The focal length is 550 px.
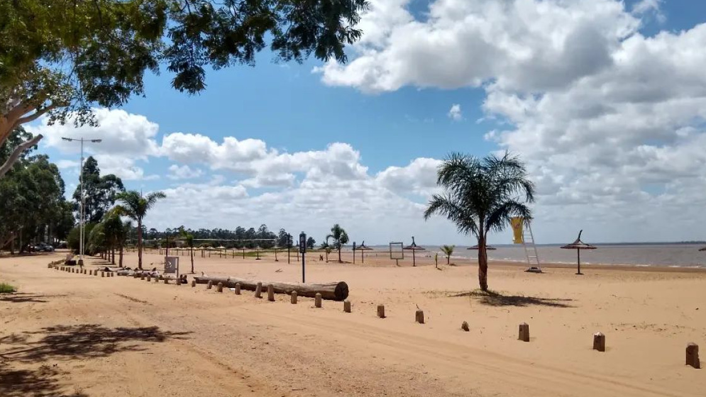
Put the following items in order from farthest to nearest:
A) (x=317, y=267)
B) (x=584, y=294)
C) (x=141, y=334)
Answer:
(x=317, y=267) > (x=584, y=294) > (x=141, y=334)

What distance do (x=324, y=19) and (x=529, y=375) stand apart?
18.7ft

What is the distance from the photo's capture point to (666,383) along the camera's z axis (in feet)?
23.8

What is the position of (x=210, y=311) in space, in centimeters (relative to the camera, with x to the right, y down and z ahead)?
(-369, 294, 1415)

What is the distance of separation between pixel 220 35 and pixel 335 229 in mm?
56176

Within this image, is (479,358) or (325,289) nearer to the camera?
(479,358)

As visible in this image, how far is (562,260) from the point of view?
71447 millimetres

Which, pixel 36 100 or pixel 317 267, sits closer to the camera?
pixel 36 100

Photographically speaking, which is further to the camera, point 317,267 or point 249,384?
point 317,267

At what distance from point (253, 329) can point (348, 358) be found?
324cm

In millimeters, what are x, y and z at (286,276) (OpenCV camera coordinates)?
(-3998, 4715, 33021)

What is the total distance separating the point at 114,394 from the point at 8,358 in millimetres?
3116

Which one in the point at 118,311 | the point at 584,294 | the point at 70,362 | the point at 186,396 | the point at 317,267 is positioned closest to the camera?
the point at 186,396

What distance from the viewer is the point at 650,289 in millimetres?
21874

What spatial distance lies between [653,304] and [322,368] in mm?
12871

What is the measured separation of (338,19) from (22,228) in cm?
7237

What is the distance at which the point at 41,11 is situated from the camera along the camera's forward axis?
343 inches

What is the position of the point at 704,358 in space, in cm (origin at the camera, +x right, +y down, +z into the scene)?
(550, 251, 862)

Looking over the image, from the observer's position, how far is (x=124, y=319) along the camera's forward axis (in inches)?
505

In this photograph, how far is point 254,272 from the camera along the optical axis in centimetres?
3718

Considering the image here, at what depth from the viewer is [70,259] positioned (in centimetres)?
4399

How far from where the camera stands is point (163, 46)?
973 centimetres

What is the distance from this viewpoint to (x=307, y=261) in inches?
2379
